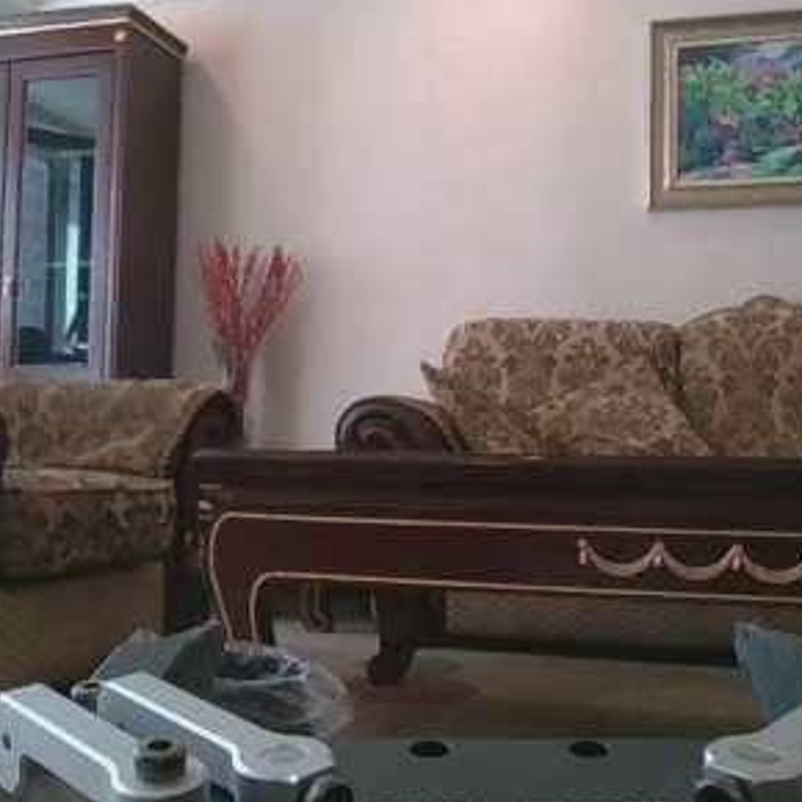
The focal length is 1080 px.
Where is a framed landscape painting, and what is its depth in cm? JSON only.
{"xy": [778, 106], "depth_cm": 347.2}
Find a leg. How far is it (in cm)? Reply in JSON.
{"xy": [407, 612], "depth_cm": 239.4}
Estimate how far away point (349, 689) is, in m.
2.26
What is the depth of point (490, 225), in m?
3.73
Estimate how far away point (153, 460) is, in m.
2.34
